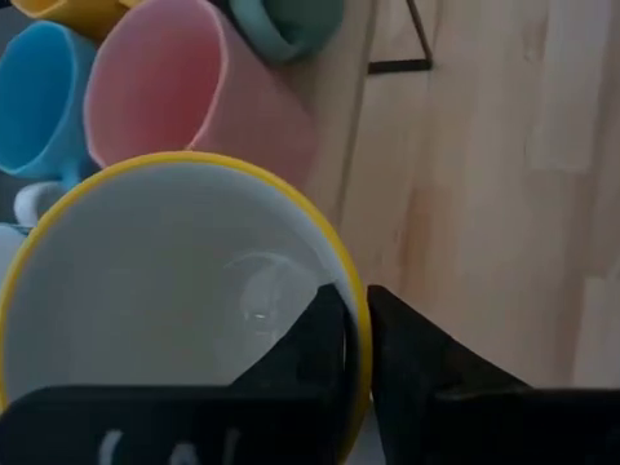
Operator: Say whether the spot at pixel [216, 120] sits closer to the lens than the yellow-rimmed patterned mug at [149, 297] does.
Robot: No.
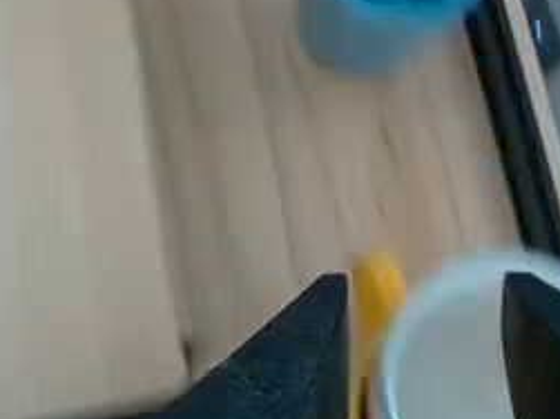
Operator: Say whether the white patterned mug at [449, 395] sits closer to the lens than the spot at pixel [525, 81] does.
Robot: Yes.
